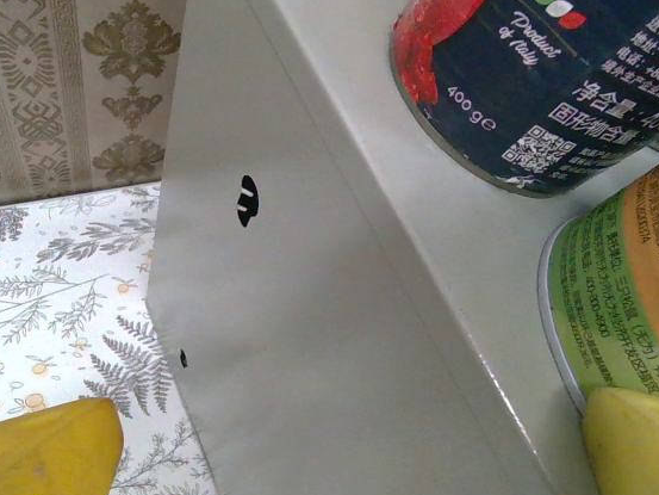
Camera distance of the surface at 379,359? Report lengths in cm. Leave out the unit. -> 12.2
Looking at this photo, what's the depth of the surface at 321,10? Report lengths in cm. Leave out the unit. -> 12.5
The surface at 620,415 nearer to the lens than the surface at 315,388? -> Yes.
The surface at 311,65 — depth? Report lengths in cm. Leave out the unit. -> 11.5
